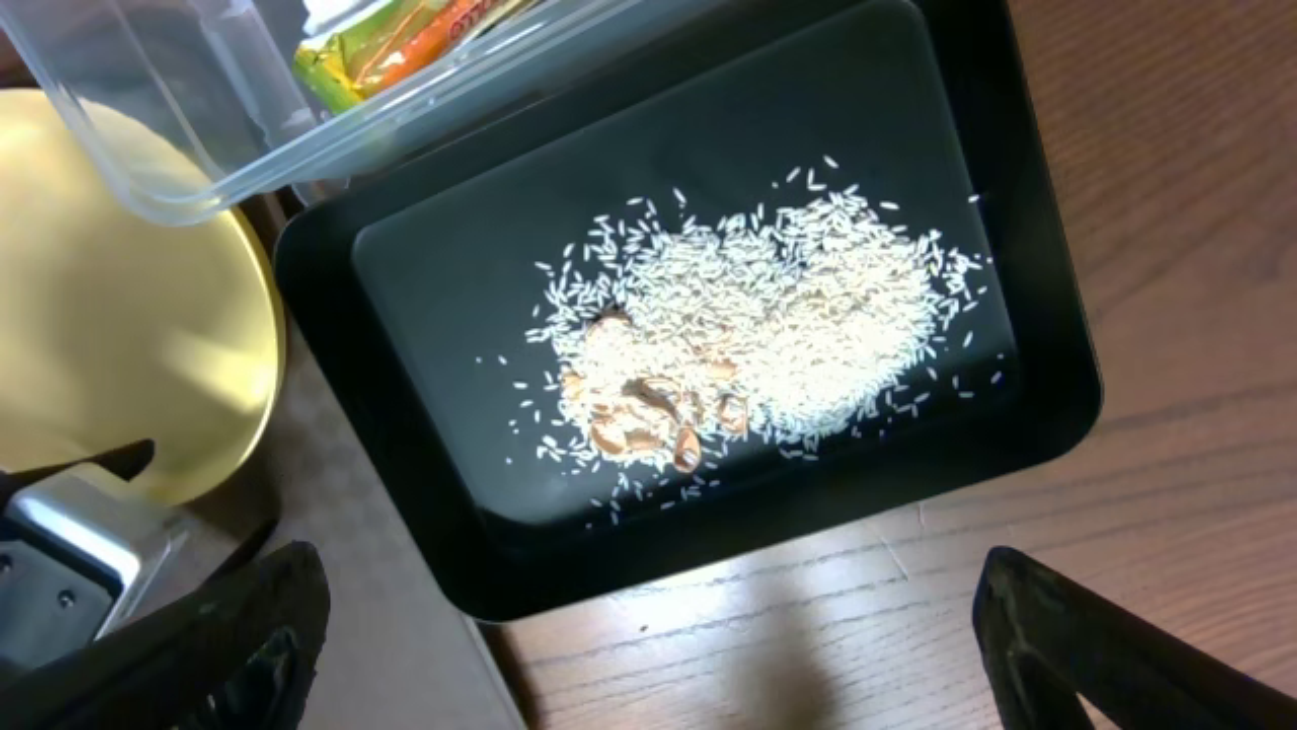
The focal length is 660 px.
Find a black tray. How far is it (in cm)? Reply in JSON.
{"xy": [750, 98], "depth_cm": 24.9}
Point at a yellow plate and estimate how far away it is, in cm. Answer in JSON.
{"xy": [142, 315], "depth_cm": 30.1}
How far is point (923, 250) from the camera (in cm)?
25.8
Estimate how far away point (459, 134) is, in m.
0.26
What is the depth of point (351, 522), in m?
0.32
